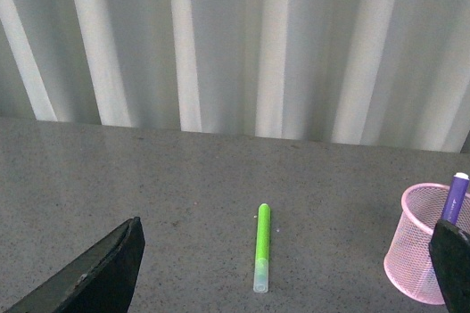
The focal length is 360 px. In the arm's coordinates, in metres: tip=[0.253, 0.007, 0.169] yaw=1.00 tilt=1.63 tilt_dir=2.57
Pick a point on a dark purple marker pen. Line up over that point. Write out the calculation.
Dark purple marker pen: at (458, 188)
Going straight down, the gripper lands: below the image
Gap right in the image ≈ 0.213 m
Gap up in the image ≈ 0.235 m
Image right, in the arm's axes = (cos(yaw), sin(yaw)) = (cos(1.00), sin(1.00)) = (0.540, 0.841)
Image up, in the arm's axes = (-sin(yaw), cos(yaw)) = (-0.841, 0.540)
Move = gap right × image right + gap up × image up = 0.213 × (0.540, 0.841) + 0.235 × (-0.841, 0.540) = (-0.083, 0.306) m
New position = tip + move = (0.253, 0.007) + (-0.083, 0.306) = (0.170, 0.313) m
Distance to move = √((-0.083)² + 0.306²) = 0.317 m
Lined up already (within 0.02 m)? 0.317 ≥ 0.02, so no
